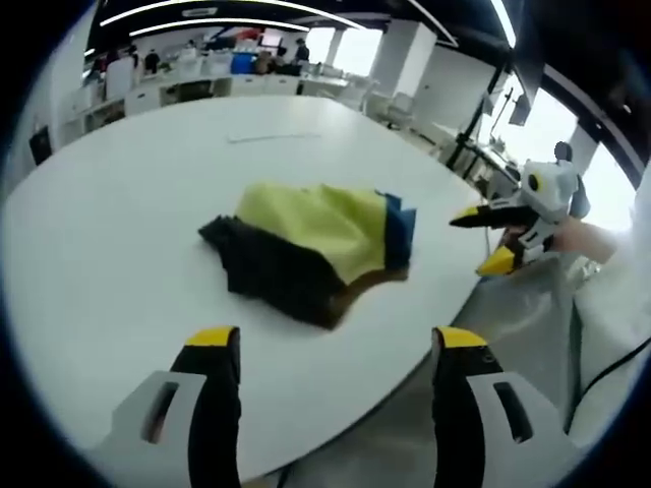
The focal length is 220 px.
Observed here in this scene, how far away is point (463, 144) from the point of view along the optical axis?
813 millimetres

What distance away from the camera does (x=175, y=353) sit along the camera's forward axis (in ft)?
0.48

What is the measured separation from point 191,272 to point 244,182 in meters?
0.20

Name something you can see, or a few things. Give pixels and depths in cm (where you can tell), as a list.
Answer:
- crumpled garment (314, 244): 21.6 cm
- white table (123, 234)

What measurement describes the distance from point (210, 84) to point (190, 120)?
2782 mm

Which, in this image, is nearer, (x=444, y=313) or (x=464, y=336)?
(x=464, y=336)

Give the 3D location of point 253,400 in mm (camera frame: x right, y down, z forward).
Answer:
(-73, 146, 144)

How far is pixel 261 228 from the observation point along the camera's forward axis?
0.22m

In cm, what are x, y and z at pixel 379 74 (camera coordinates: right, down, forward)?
(95.6, -341.2, 348.4)

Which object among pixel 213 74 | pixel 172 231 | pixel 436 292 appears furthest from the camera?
pixel 213 74

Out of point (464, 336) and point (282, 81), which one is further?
point (282, 81)

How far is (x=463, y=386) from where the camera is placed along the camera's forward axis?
57mm

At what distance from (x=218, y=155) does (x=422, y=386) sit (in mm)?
553

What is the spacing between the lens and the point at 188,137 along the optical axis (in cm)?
43.8

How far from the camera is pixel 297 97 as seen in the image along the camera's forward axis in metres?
1.00

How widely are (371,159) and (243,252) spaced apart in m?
0.48

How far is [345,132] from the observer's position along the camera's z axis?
688 mm

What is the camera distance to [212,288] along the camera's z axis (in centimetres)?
21.0
